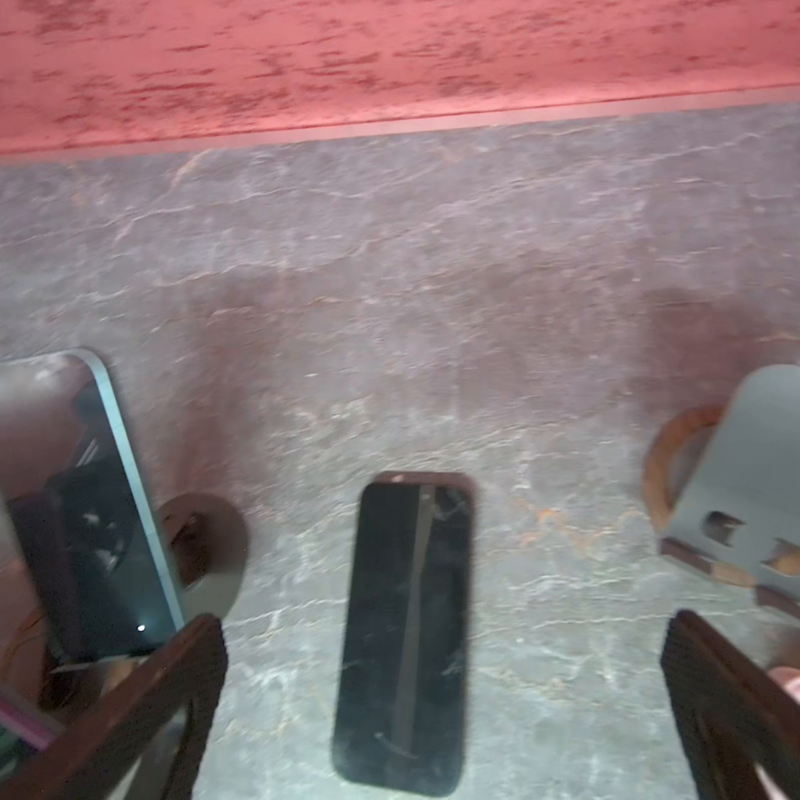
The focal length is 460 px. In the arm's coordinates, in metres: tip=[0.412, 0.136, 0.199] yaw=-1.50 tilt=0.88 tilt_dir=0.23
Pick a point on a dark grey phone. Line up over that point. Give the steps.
Dark grey phone: at (397, 736)
Going straight down, the gripper lands at: (492, 608)
Offset right in the image ≈ -0.052 m
Offset up in the image ≈ -0.058 m
Image right, in the arm's axes = (cos(yaw), sin(yaw)) = (cos(-1.50), sin(-1.50)) = (0.071, -0.997)
Image up, in the arm's axes = (-sin(yaw), cos(yaw)) = (0.997, 0.071)
Move = offset right · image right + offset up · image up = -0.052 · (0.071, -0.997) + (-0.058) · (0.997, 0.071) = (-0.062, 0.048) m
Target = tip + move = (0.412, 0.136) + (-0.062, 0.048) = (0.350, 0.184) m
Length of the move = √((-0.062)² + 0.048²) = 0.078 m
Lined up to begin with (within 0.02 m)? 0.078 ≥ 0.02, so no
